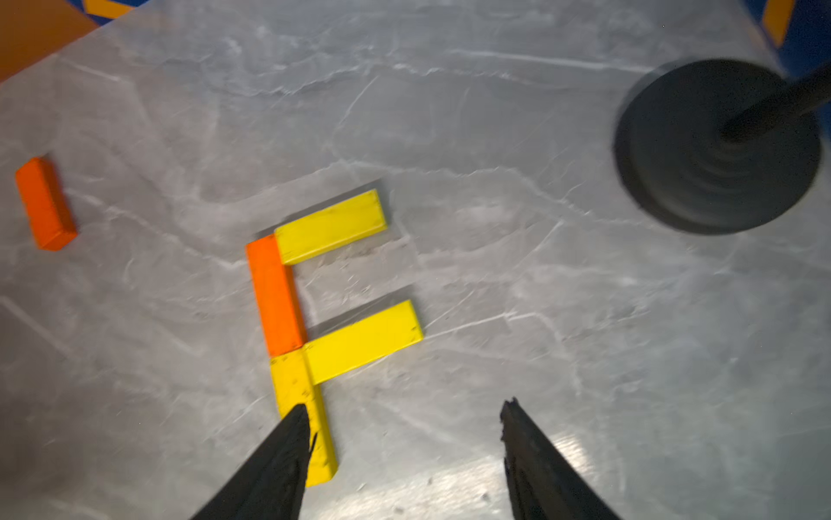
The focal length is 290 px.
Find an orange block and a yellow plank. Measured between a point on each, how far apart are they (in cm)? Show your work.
Orange block: at (284, 329), depth ≈ 23.1 cm
Yellow plank: at (347, 221), depth ≈ 23.2 cm
Gap in the image plane ≈ 9.4 cm
Depth gap = 23.2 - 23.1 = 0.1 cm
Total distance = sqrt(gap in the image plane^2 + depth gap^2) = sqrt(9.4^2 + 0.1^2) = 9.4 cm
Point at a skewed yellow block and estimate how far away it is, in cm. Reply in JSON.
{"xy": [295, 391], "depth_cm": 22.3}
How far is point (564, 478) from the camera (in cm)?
6.5
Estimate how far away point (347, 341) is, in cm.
22.1
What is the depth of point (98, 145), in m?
0.30
